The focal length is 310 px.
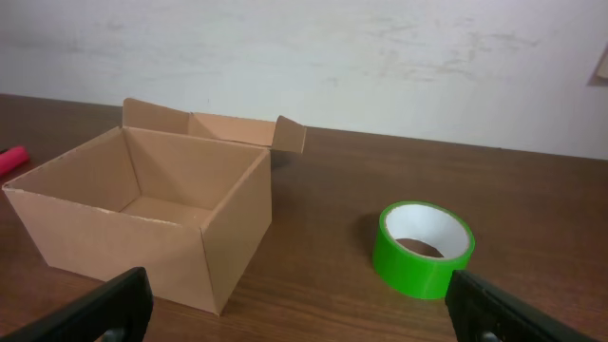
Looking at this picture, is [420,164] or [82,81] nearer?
[420,164]

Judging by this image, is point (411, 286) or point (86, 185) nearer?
point (411, 286)

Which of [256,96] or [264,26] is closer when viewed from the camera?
[264,26]

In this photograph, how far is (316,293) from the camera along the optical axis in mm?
295

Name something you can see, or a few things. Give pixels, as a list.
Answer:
- green tape roll (423, 249)

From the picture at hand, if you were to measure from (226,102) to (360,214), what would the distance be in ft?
1.331

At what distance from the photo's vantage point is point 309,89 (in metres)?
0.607

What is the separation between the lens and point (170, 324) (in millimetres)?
263

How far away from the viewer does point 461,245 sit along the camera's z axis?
0.981 ft

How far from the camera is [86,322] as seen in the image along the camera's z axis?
67 millimetres

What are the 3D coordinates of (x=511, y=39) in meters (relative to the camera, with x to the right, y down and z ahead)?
(0.339, -0.210, 0.492)

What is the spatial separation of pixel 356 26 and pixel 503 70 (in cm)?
26.0

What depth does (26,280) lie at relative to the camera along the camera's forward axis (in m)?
0.297

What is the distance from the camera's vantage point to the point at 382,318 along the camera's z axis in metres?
0.273

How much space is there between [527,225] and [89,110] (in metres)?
0.849

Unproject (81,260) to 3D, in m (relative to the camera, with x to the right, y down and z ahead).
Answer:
(-0.206, 0.085, 0.286)

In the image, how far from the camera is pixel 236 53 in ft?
1.973

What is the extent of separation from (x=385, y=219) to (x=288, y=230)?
0.116 m
